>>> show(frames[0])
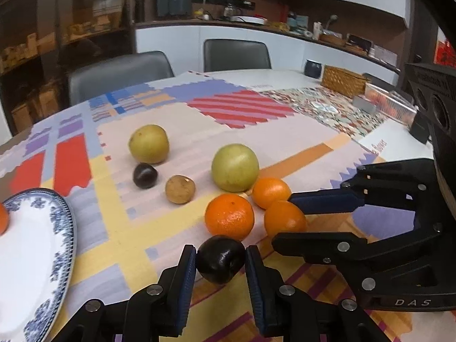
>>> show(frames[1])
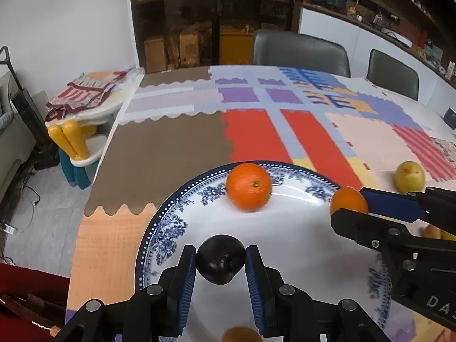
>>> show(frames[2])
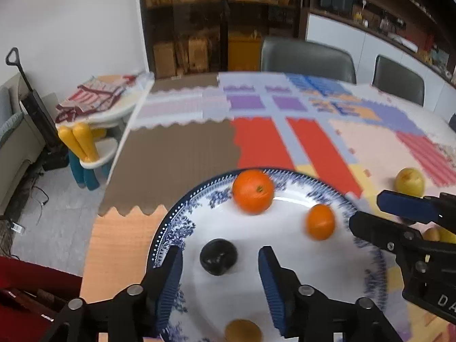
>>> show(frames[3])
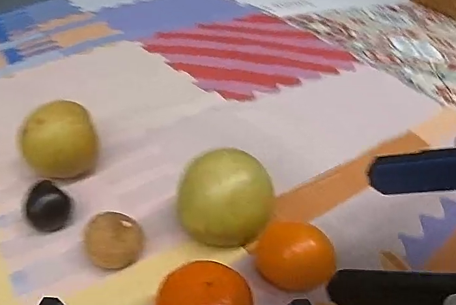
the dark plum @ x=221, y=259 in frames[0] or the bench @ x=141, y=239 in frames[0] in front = dark plum
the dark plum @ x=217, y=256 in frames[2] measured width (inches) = 1
